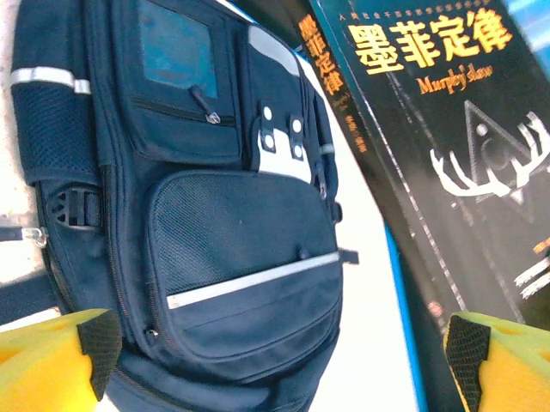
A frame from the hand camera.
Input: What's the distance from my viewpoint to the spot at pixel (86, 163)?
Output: I'd say 24 cm.
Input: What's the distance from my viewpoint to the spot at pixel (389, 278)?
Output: I'd say 67 cm.
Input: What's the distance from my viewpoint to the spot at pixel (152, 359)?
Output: I'd say 24 cm.
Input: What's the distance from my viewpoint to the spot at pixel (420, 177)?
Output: I'd say 15 cm.
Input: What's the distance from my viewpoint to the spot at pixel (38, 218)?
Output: I'd say 24 cm.
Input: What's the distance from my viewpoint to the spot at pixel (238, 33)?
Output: I'd say 37 cm.
